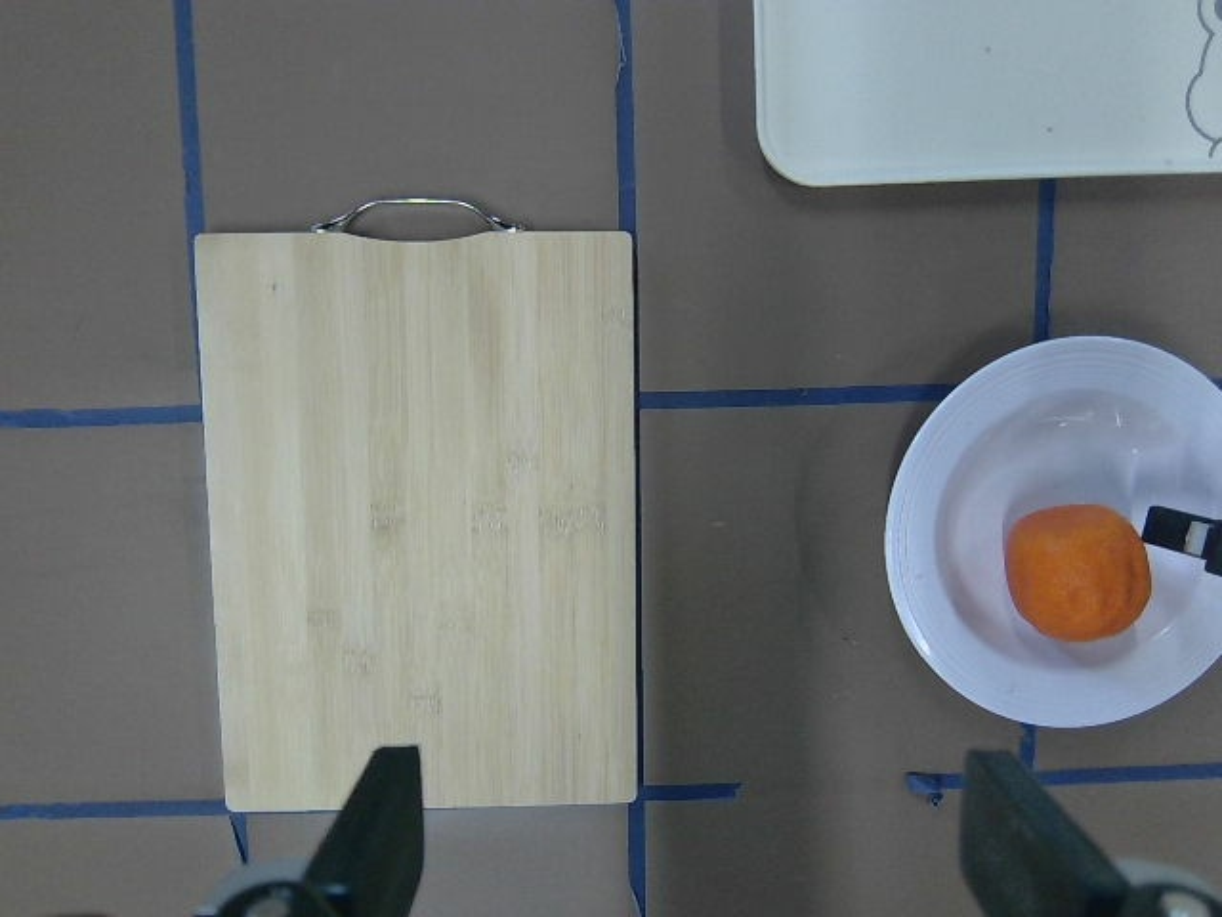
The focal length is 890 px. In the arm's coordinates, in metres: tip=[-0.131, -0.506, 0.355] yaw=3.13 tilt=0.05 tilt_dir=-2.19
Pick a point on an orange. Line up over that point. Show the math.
Orange: at (1075, 558)
Where the gripper would land: (623, 519)
Gap right in the image ≈ 0.240 m
Gap up in the image ≈ -0.021 m
Image right, in the arm's axes = (cos(yaw), sin(yaw)) = (cos(3.13), sin(3.13)) = (-1.000, 0.012)
Image up, in the arm's axes = (-sin(yaw), cos(yaw)) = (-0.012, -1.000)
Move = gap right * image right + gap up * image up = 0.240 * (-1.000, 0.012) + (-0.021) * (-0.012, -1.000) = (-0.240, 0.024) m
Target = tip + move = (-0.131, -0.506) + (-0.240, 0.024) = (-0.371, -0.482) m
Distance to move = sqrt((-0.240)^2 + 0.024^2) = 0.241 m
Lined up before moving (within 0.02 m)? 0.241 >= 0.02, so no
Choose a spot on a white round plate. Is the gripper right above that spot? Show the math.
White round plate: at (1110, 421)
Where the gripper would land: (623, 519)
Gap right in the image ≈ 0.281 m
Gap up in the image ≈ 0.050 m
Image right, in the arm's axes = (cos(yaw), sin(yaw)) = (cos(3.13), sin(3.13)) = (-1.000, 0.012)
Image up, in the arm's axes = (-sin(yaw), cos(yaw)) = (-0.012, -1.000)
Move = gap right * image right + gap up * image up = 0.281 * (-1.000, 0.012) + 0.050 * (-0.012, -1.000) = (-0.282, -0.047) m
Target = tip + move = (-0.131, -0.506) + (-0.282, -0.047) = (-0.413, -0.553) m
Distance to move = sqrt((-0.282)^2 + (-0.047)^2) = 0.286 m
Lined up (within 0.02 m)? 0.286 >= 0.02, so no
